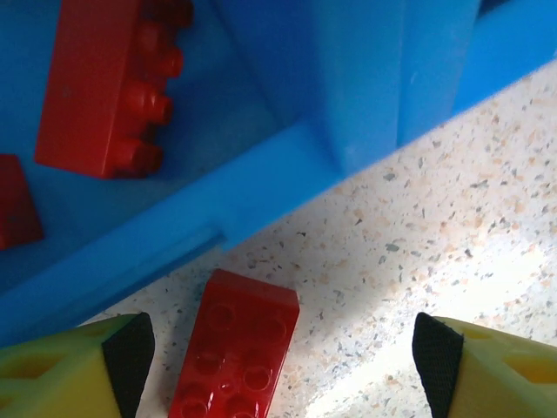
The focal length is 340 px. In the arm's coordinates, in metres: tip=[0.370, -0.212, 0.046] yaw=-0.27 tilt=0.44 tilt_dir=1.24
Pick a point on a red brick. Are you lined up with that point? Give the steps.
Red brick: at (235, 348)
Where the gripper would land: (282, 313)
Gap right in the image ≈ -0.015 m
Gap up in the image ≈ -0.011 m
Image right, in the arm's axes = (cos(yaw), sin(yaw)) = (cos(-0.27), sin(-0.27)) = (0.964, -0.267)
Image up, in the arm's axes = (-sin(yaw), cos(yaw)) = (0.267, 0.964)
Move = gap right × image right + gap up × image up = -0.015 × (0.964, -0.267) + (-0.011) × (0.267, 0.964) = (-0.017, -0.007) m
Target = tip + move = (0.370, -0.212) + (-0.017, -0.007) = (0.353, -0.219) m
Length of the move = √((-0.017)² + (-0.007)²) = 0.018 m
Lined up (within 0.02 m)? 0.018 < 0.02, so yes
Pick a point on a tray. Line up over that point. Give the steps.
Tray: at (261, 200)
Where the gripper would land: (282, 313)
Gap right in the image ≈ -0.005 m
Gap up in the image ≈ 0.036 m
Image right, in the arm's axes = (cos(yaw), sin(yaw)) = (cos(-0.27), sin(-0.27)) = (0.964, -0.267)
Image up, in the arm's axes = (-sin(yaw), cos(yaw)) = (0.267, 0.964)
Move = gap right × image right + gap up × image up = -0.005 × (0.964, -0.267) + 0.036 × (0.267, 0.964) = (0.005, 0.036) m
Target = tip + move = (0.370, -0.212) + (0.005, 0.036) = (0.375, -0.176) m
Length of the move = √(0.005² + 0.036²) = 0.036 m
Already lined up (within 0.02 m)? 0.036 ≥ 0.02, so no
